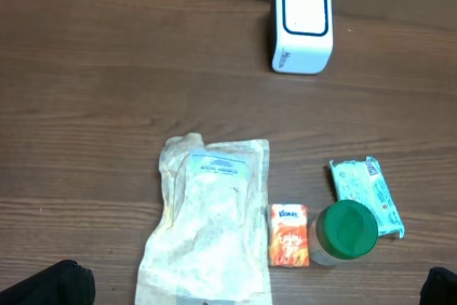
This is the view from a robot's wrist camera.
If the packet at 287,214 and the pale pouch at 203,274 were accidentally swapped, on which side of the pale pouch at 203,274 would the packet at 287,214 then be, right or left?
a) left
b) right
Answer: a
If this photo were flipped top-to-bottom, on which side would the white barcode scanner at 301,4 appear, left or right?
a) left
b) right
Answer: b
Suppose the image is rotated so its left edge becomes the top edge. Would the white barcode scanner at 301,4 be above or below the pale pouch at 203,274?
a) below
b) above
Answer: a
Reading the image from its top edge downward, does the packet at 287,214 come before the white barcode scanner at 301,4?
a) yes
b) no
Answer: b
